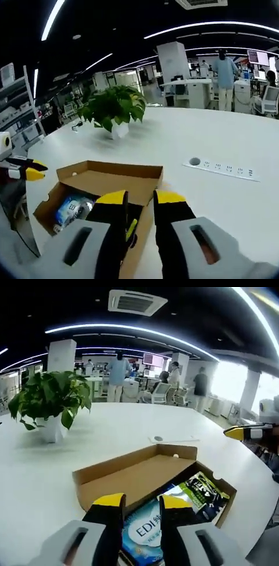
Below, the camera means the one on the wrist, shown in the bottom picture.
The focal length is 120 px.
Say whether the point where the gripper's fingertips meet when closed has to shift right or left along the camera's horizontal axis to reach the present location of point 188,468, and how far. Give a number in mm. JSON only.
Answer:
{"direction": "right", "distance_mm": 125}

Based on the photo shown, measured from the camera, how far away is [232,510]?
8.87 inches

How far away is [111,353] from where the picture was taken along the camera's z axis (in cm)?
530.4

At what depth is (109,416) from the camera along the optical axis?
0.726 meters

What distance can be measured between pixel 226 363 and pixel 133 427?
200.78 inches

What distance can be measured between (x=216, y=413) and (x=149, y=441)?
4.220 m

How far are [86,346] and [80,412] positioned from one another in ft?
18.218

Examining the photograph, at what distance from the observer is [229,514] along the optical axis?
214 millimetres

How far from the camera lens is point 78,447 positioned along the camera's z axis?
1.391 feet

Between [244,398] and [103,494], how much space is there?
4.787m

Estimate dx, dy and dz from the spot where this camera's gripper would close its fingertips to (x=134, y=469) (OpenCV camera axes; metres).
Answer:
(-0.016, 0.058, 0.205)

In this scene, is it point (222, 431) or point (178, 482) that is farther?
point (222, 431)

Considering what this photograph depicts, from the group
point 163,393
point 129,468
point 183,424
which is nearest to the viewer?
point 129,468

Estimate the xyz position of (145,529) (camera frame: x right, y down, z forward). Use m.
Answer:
(0.010, 0.189, 0.169)

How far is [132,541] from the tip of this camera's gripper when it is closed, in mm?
148

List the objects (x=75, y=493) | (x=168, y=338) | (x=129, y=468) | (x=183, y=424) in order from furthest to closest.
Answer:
1. (x=168, y=338)
2. (x=183, y=424)
3. (x=129, y=468)
4. (x=75, y=493)

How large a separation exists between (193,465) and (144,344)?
18.648 ft

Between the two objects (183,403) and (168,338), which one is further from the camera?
(168,338)

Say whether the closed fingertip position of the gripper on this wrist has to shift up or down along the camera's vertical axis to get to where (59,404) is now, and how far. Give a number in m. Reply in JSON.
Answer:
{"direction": "up", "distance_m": 0.144}

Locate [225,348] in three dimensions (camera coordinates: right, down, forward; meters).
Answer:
(2.891, -2.803, 2.795)

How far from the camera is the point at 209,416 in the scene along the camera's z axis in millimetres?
3604

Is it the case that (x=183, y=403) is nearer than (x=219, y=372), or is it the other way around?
(x=183, y=403)

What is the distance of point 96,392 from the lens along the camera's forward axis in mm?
2972

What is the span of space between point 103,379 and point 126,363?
0.654 metres

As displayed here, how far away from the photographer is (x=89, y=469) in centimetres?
27.9

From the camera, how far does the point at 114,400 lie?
8.780 feet

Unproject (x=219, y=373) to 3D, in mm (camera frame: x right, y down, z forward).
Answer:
(3164, -2212, 3789)
